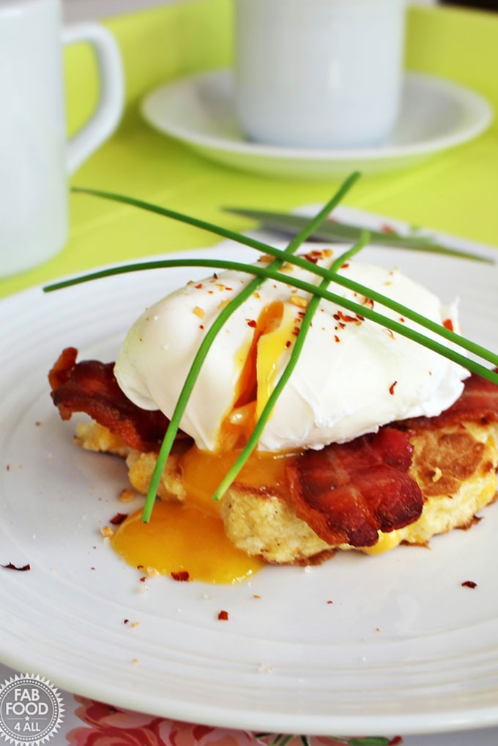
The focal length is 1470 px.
Can you estimate how long the poached egg is? (Unit: millimetres) Roughly is fine. Digits only.
83
At what distance from the camera does the poached egg appear? (Unit: millimetres) Roughly is fine. Digits only.
348
Give me the range from the camera to the runny egg yolk @ (204,472). (Unit: millimetres) Roughly is fine. Digits only.
355
Tell me how long the mug handle is, end to end. (Unit: millimetres) Roughly is fine. Digits only.
57
How much is the distance from the crispy bacon strip @ (356,488) to the poached egg @ (261,348)? (Unit: millimetres) Roughly is fine. Digits only.
40
